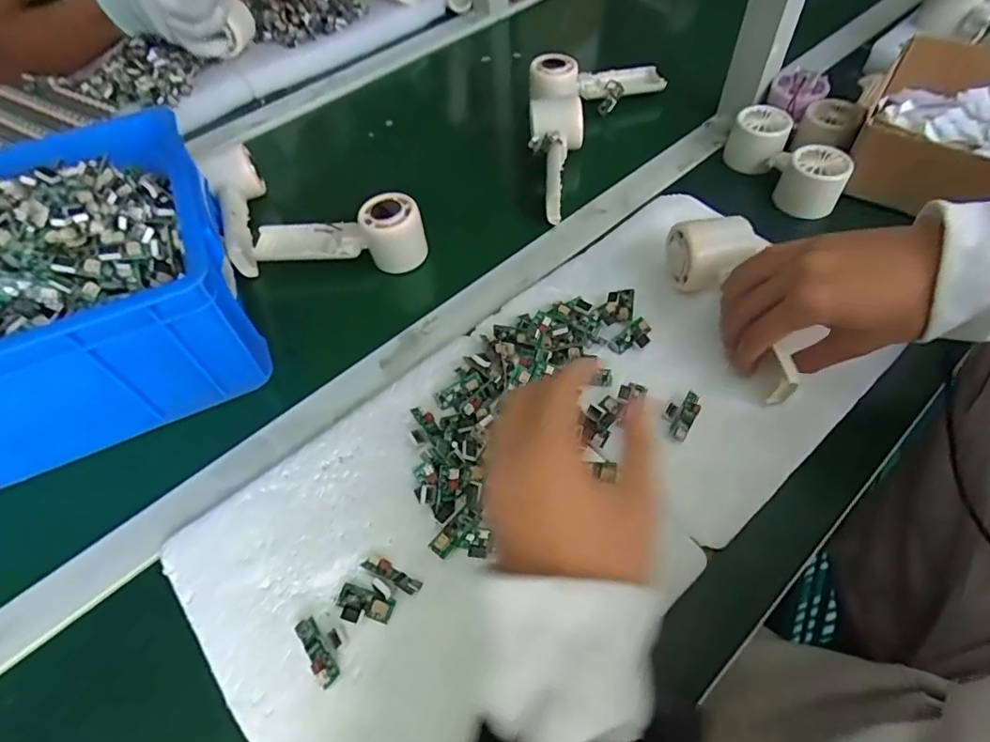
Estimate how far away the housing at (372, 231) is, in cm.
51.0
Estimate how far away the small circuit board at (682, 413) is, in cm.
38.7
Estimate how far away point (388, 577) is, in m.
0.33
